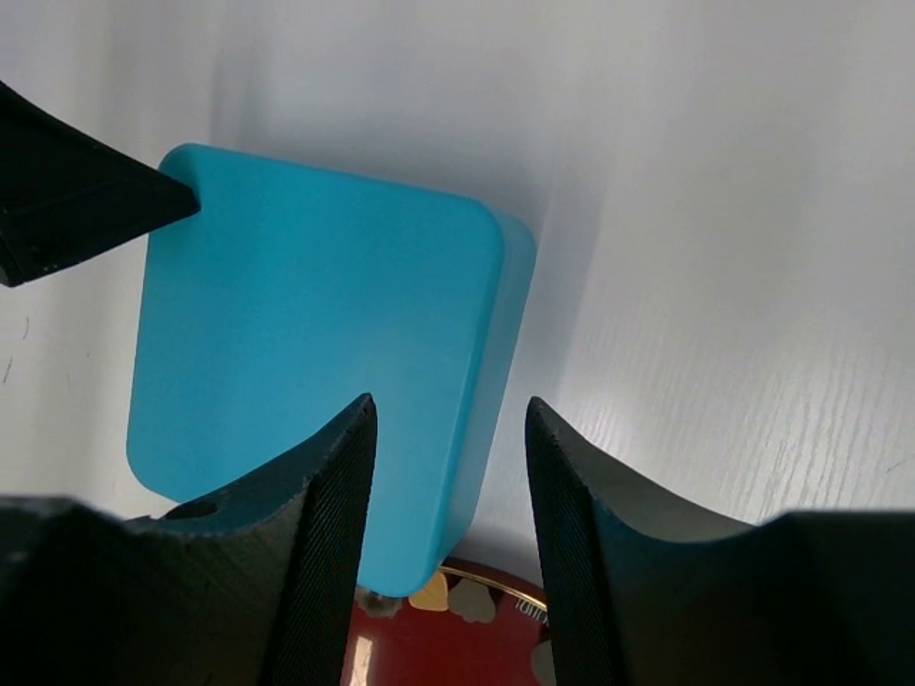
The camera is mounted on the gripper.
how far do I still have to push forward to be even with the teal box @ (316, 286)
About 96mm.

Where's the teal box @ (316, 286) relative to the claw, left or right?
Left.

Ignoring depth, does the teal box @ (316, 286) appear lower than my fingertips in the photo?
No.

